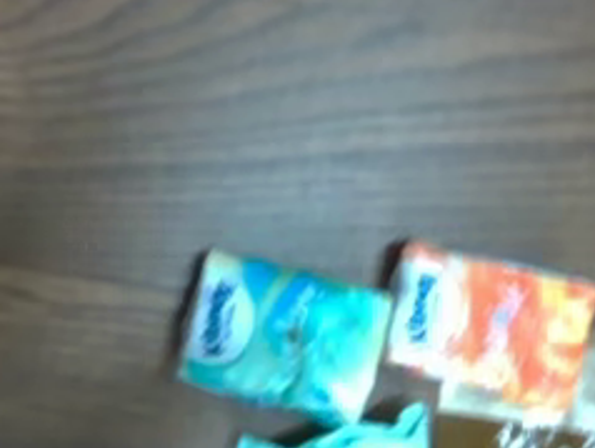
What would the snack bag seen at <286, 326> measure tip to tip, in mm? Looks like 74 mm.
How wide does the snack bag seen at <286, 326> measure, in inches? It's about 2.0 in across.
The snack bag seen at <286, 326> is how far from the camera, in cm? Approximately 30.9 cm.
